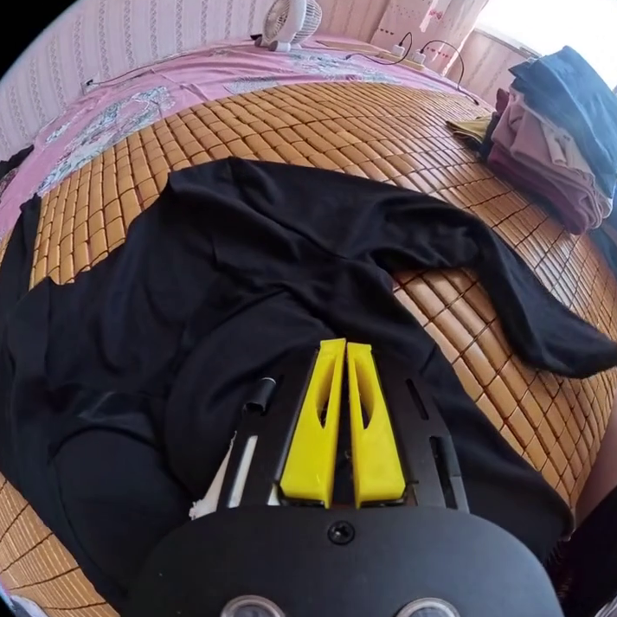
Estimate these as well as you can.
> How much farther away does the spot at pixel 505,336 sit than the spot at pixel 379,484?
I'd say 12.9 cm.
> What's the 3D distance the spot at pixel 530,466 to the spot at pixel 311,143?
Best guess: 42.8 cm.
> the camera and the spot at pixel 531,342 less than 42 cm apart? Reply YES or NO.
YES
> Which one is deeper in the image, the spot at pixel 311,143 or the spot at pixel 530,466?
I'd go with the spot at pixel 311,143.
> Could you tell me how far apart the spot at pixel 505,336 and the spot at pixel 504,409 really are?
Around 7.2 cm, point to point.
